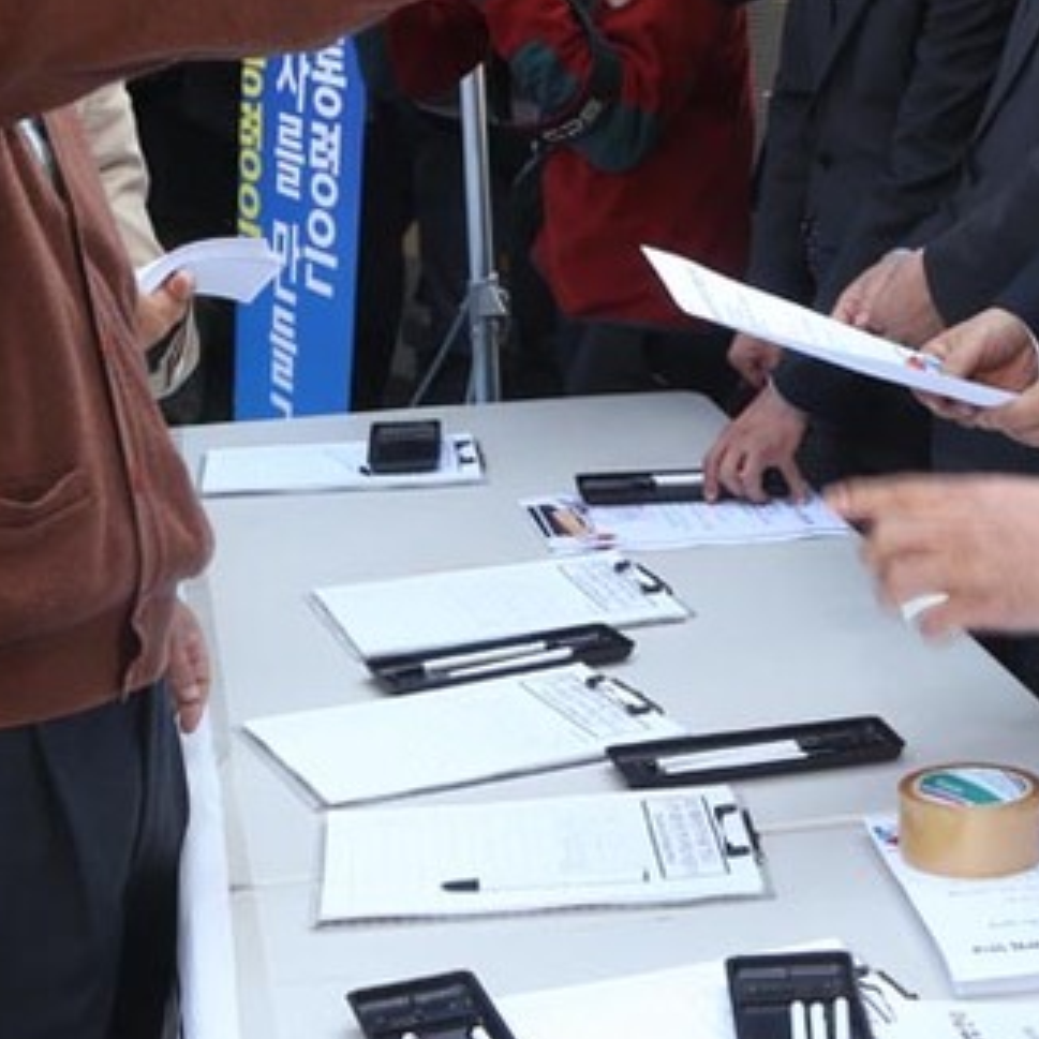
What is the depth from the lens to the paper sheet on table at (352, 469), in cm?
300.0
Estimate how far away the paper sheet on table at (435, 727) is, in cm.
209.0
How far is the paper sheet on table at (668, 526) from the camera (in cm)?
274.4
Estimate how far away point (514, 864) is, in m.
1.829
